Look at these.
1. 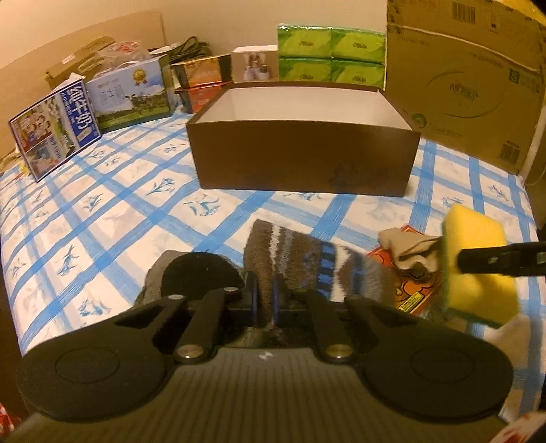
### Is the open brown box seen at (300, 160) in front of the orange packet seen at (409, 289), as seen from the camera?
No

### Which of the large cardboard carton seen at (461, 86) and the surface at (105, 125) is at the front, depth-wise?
It looks like the large cardboard carton seen at (461, 86) is nearer.

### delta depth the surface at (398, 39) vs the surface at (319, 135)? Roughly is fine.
3 in farther.

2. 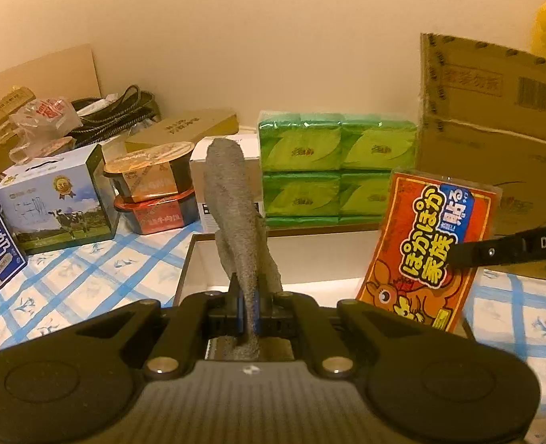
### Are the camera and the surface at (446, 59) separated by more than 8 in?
Yes

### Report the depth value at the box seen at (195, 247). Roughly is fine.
It's about 17 in away.

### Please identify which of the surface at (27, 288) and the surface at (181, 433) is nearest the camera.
The surface at (181, 433), I think.

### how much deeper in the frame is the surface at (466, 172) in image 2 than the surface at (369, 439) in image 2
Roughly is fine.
That's about 14 in.

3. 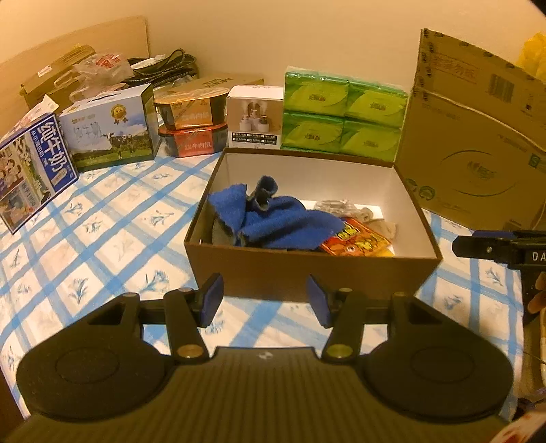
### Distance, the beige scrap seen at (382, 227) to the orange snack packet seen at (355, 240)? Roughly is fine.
3 in

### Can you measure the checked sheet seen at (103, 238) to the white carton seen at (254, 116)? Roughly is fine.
It's about 17 in.

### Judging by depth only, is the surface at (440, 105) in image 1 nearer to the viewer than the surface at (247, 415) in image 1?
No

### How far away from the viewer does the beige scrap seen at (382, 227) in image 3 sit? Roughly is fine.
Maybe 17 in.

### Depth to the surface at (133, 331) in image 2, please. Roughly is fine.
Depth: 3 in.

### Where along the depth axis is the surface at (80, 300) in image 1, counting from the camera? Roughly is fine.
The surface at (80, 300) in image 1 sits about 10 in away.

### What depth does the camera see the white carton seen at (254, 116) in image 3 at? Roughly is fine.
Around 22 in.

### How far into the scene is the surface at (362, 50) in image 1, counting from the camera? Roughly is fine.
About 19 in from the camera.

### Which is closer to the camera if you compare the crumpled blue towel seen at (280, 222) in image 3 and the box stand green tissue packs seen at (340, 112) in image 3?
The closer one is the crumpled blue towel.

